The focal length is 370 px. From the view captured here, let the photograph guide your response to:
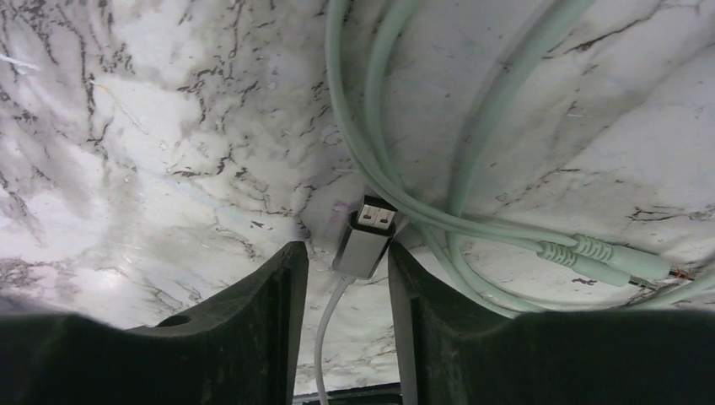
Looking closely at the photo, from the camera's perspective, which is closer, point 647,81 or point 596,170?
point 647,81

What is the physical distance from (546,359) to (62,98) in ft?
0.45

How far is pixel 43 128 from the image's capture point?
12.0 centimetres

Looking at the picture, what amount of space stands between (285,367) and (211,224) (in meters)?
0.08

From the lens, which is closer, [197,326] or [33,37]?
[197,326]

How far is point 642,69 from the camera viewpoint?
7.8 cm

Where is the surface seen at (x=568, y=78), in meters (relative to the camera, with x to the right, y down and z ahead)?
(0.047, -0.029, 0.082)

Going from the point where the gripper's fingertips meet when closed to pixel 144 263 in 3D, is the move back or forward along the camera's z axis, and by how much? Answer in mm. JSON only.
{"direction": "forward", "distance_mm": 47}

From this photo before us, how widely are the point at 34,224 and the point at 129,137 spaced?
0.356 feet

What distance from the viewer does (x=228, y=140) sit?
0.11 metres

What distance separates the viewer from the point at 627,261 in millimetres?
126

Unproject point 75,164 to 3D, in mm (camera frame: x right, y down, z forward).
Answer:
(-105, -15, 133)

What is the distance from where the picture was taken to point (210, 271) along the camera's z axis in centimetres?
19.3

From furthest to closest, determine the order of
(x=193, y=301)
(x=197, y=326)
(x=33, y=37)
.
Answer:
1. (x=193, y=301)
2. (x=33, y=37)
3. (x=197, y=326)

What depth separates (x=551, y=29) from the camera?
7.4 cm

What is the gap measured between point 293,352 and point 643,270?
125 millimetres

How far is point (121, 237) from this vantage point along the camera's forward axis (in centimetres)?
17.6

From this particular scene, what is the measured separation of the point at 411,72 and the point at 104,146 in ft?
0.35

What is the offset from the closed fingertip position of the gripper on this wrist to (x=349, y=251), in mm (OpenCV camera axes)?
(1, -1, -5)

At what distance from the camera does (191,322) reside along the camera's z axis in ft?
0.23

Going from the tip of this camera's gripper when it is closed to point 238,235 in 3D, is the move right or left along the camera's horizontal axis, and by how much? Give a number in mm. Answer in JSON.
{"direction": "left", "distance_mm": 47}

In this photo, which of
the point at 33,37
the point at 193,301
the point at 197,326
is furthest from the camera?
the point at 193,301

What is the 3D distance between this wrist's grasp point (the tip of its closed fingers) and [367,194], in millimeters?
34

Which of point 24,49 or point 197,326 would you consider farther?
point 24,49

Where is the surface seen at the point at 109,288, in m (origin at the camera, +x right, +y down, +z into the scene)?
(-0.165, 0.055, 0.238)

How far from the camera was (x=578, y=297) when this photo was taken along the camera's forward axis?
0.530ft

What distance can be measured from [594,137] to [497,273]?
0.08m
